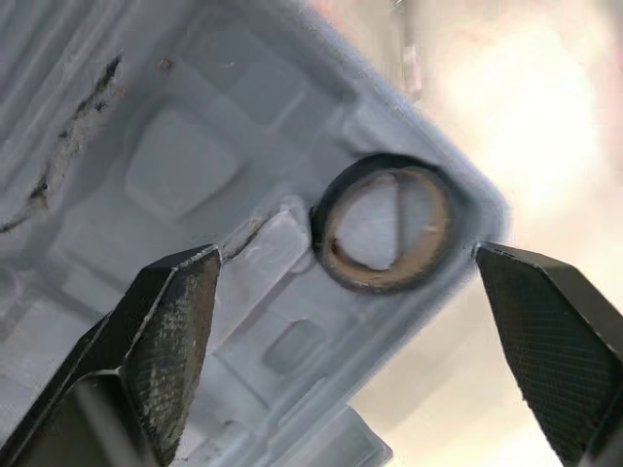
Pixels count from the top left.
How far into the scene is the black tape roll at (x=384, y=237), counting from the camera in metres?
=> 0.119
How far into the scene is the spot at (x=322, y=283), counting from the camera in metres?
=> 0.125
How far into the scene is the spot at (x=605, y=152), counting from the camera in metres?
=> 0.130
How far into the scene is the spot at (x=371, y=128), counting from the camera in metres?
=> 0.107
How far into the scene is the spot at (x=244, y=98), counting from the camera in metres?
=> 0.104
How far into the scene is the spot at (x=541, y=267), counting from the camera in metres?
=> 0.073
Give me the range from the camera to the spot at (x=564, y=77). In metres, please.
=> 0.121
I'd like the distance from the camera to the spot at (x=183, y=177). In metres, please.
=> 0.110
